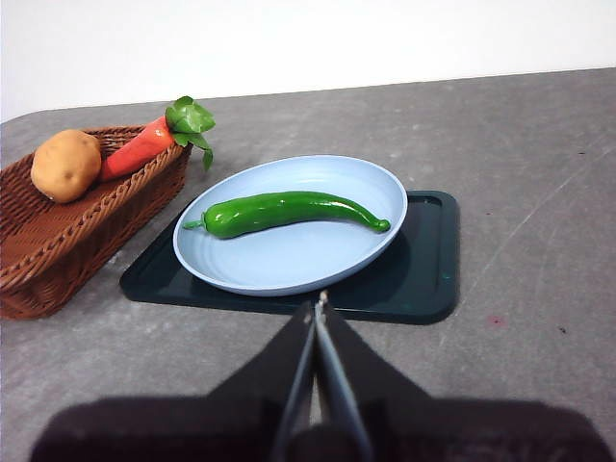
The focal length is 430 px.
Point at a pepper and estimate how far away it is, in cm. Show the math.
Location: (284, 211)
Edge pixels: (201, 217), (368, 210)
Apparent size = sqrt((368 - 201)**2 + (217 - 210)**2) = 167 px
Real size ~ 14.5 cm
Depth = focal length * real size / apparent size = 430 * 14.5 / 167 = 37.3 cm
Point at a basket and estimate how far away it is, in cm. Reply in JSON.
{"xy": [67, 242], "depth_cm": 31.9}
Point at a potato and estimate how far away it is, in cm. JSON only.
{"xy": [66, 164], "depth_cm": 45.3}
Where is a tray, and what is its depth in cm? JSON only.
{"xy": [423, 279], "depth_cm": 31.2}
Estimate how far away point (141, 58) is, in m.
0.80
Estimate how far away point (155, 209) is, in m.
0.45
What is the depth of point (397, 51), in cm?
68.3
